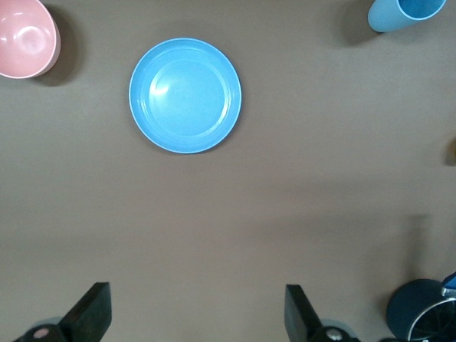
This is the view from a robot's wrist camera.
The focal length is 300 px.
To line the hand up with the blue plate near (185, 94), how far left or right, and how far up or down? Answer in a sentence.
Translate 2.0 in to the left and 7.0 in up.
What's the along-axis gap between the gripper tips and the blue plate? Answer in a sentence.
That'd be 15.7 in.
